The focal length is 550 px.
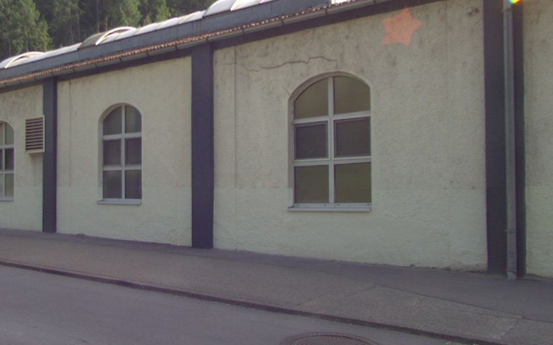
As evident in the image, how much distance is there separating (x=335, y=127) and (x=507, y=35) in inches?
108

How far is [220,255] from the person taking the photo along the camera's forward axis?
10.3 metres

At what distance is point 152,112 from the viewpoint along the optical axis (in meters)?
11.4

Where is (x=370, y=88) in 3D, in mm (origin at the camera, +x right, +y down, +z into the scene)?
(1429, -1298, 9183)

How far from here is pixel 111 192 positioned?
1301cm

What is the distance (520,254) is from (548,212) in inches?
25.9

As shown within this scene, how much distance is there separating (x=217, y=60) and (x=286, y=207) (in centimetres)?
305

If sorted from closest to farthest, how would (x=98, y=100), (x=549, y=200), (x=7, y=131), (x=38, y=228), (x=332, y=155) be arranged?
(x=549, y=200) → (x=332, y=155) → (x=98, y=100) → (x=38, y=228) → (x=7, y=131)

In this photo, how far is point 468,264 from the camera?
8359 millimetres

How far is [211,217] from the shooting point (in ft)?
34.1

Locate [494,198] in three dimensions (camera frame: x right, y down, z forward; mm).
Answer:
(2850, 335, 8129)

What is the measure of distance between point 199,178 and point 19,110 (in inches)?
260

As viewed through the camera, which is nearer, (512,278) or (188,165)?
(512,278)

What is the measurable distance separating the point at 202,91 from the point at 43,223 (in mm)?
5761

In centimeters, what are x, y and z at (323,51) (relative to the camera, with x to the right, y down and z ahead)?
(74, -195, 946)

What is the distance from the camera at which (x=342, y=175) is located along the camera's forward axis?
943 centimetres

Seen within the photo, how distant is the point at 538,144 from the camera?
801 centimetres

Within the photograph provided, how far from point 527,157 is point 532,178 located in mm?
283

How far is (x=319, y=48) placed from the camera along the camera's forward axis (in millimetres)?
9510

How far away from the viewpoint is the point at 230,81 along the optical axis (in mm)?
10416

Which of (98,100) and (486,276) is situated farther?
(98,100)

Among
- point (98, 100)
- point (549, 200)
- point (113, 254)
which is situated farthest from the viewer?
point (98, 100)

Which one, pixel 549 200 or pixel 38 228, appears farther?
pixel 38 228
